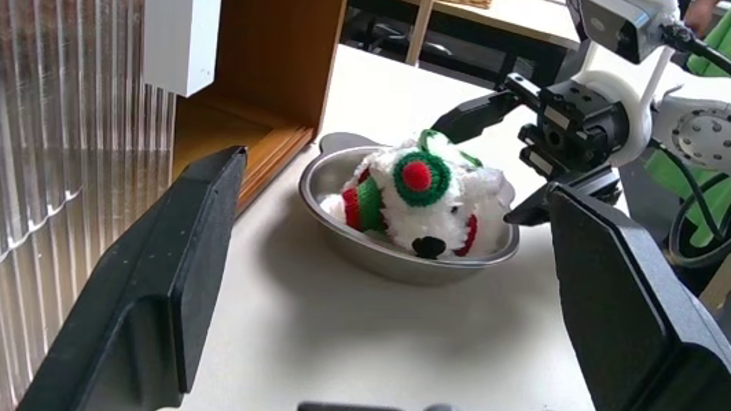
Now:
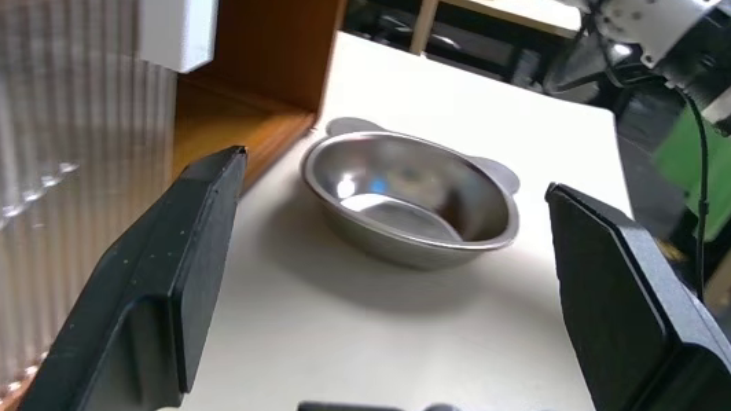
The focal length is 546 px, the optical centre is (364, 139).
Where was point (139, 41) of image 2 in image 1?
[142, 65]
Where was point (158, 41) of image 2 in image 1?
[162, 65]
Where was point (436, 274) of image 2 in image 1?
[438, 290]
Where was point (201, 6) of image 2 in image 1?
[205, 29]
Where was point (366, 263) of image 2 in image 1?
[368, 280]
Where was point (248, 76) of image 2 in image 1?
[245, 90]
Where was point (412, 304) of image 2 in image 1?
[416, 322]
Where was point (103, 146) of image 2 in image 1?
[106, 171]
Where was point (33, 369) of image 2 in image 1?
hidden
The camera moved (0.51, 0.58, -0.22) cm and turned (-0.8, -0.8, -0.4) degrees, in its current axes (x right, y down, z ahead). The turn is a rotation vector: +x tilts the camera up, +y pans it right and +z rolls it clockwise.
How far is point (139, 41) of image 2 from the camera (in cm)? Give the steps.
In image 1: (142, 65)
Lens distortion: small
Corrected for the turn = (142, 65) rotated by (0.8, 0.8, 0.4) degrees = (151, 56)
Disparity in y = 56 - 41 = 15 px
Pixels from centre = 56 - 139 = -83 px
Depth = (focal length * move down - pixels from centre * move ahead) / disparity = (546 * 0.58 - (-83) * (-0.22)) / 15 = (316.68 - 18.26) / 15 = 298.42 / 15 = 19.9 cm
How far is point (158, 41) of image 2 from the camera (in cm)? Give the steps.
In image 1: (162, 65)
Lens distortion: small
Corrected for the turn = (162, 65) rotated by (0.8, 0.8, 0.4) degrees = (171, 56)
Disparity in y = 56 - 41 = 15 px
Pixels from centre = 56 - 139 = -83 px
Depth = (focal length * move down - pixels from centre * move ahead) / disparity = (546 * 0.58 - (-83) * (-0.22)) / 15 = (316.68 - 18.26) / 15 = 298.42 / 15 = 19.9 cm
